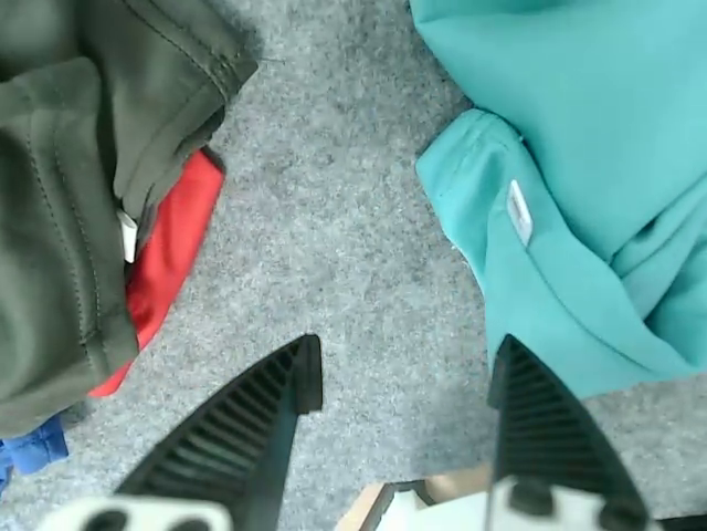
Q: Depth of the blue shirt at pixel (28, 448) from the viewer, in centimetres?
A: 17.3 centimetres.
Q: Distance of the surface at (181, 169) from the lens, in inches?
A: 5.7 inches.
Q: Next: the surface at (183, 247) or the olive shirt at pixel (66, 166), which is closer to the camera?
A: The olive shirt at pixel (66, 166).
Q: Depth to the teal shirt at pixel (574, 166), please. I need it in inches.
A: 6.8 inches.
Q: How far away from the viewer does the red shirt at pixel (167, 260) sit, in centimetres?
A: 16.1 centimetres.
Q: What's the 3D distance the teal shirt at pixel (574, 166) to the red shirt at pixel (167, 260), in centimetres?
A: 14.0 centimetres.
